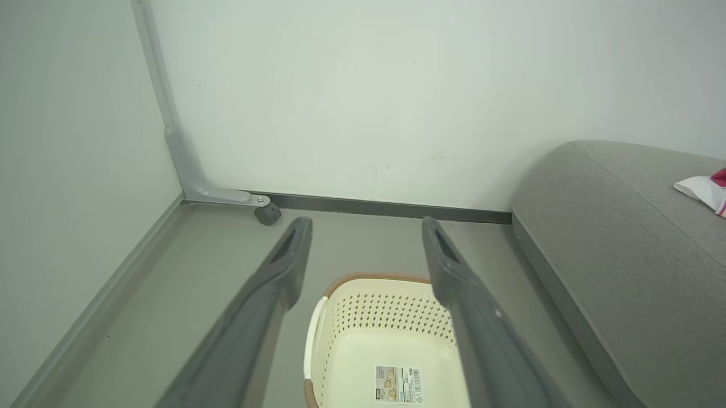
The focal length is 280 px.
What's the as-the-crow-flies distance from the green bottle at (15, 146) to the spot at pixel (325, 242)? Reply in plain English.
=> I can't tell, because I don't see any green bottle.
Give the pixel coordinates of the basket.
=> (385, 318)
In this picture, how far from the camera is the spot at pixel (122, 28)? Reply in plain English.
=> 0.434 m or so.
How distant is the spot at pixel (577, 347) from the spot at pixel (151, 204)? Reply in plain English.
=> The distance is about 0.958 m.
